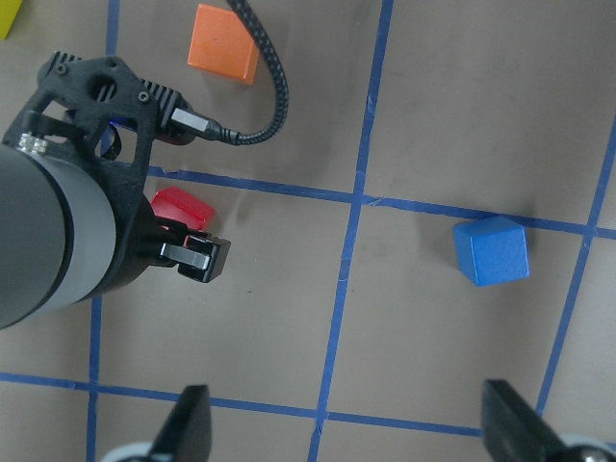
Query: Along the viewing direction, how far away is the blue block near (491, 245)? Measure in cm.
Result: Approximately 39.9 centimeters
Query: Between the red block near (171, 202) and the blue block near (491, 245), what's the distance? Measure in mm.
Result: Approximately 284 millimeters
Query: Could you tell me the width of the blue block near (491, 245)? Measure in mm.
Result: Approximately 65 millimeters
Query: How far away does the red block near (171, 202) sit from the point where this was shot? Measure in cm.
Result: Approximately 39.0 centimeters
